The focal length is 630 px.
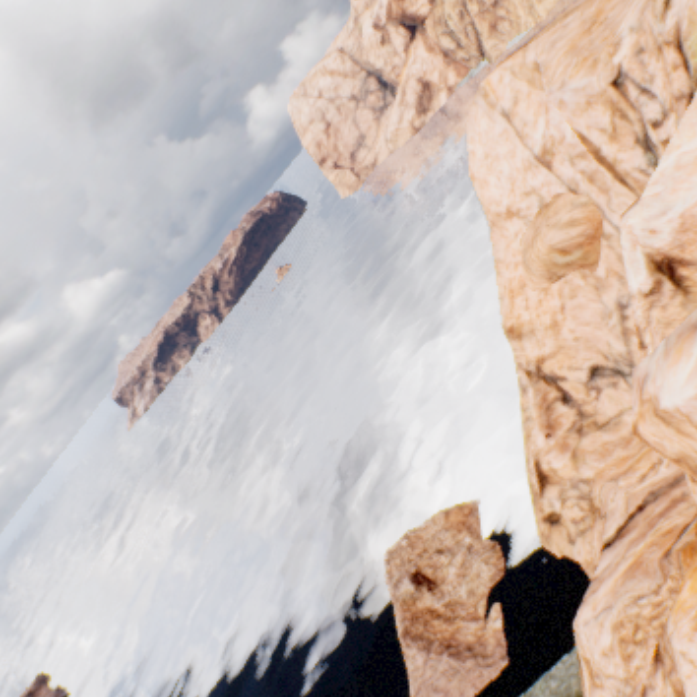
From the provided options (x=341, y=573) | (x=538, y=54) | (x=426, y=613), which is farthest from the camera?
(x=341, y=573)

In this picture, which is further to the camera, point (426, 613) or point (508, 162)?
point (426, 613)

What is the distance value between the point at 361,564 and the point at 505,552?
15.2 metres

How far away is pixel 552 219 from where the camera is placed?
29.1 meters

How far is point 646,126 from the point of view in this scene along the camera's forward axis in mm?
20001

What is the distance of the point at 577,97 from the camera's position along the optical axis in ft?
73.3

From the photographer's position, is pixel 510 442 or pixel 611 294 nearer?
pixel 611 294

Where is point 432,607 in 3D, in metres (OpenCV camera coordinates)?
(5.11, 15.68, 39.18)

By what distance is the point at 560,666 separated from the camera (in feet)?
102

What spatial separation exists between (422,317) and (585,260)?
42.9m

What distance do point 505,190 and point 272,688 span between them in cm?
4090

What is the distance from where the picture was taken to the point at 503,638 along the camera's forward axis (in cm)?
3488

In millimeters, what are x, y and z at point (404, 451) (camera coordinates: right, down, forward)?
(4990, 9015, 56222)

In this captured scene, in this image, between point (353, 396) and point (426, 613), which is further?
point (353, 396)

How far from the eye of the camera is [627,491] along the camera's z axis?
28.2 metres

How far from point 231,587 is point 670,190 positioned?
6361 cm

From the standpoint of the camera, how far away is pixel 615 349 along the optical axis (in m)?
31.2

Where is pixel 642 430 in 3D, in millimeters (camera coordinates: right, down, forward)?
(4699, 1280, 10197)

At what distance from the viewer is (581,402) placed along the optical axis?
35651mm

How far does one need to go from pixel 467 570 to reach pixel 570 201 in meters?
23.4

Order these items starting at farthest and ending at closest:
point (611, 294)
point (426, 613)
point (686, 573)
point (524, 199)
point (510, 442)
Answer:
point (510, 442) > point (426, 613) > point (524, 199) > point (611, 294) > point (686, 573)

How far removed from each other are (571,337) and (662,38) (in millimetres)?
18410

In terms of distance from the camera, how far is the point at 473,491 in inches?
1768
